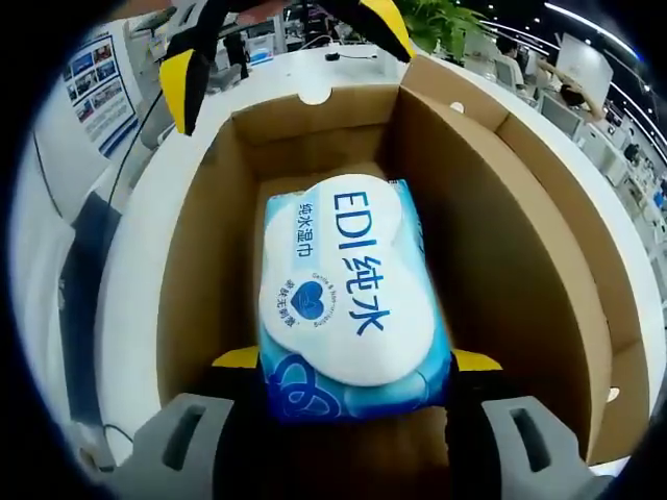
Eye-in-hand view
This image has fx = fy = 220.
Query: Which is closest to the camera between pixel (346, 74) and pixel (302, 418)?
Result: Pixel (302, 418) is nearer the lens.
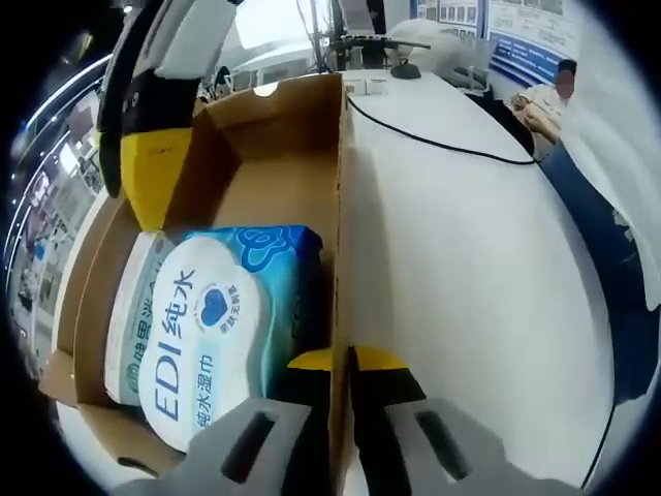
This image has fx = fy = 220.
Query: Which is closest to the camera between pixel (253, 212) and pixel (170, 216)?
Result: Pixel (170, 216) is nearer the lens.
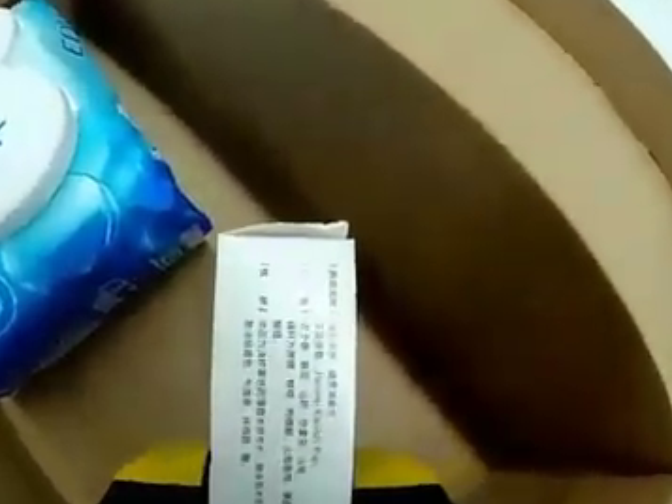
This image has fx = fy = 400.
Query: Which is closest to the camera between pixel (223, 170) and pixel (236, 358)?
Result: Pixel (236, 358) is nearer the lens.
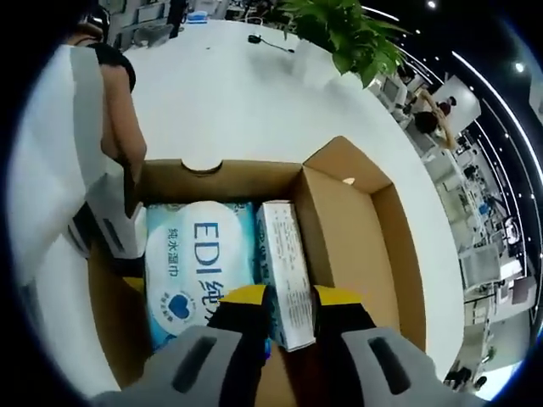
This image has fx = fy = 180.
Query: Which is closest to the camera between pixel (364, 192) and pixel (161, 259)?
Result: Pixel (161, 259) is nearer the lens.
